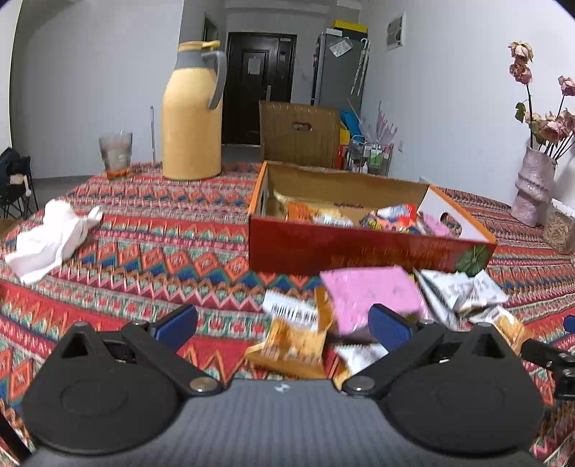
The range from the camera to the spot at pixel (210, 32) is 286 cm.
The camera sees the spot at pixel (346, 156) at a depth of 208 cm.
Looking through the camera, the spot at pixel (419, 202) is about 48 cm away.
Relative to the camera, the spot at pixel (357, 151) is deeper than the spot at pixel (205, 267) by 176 cm.
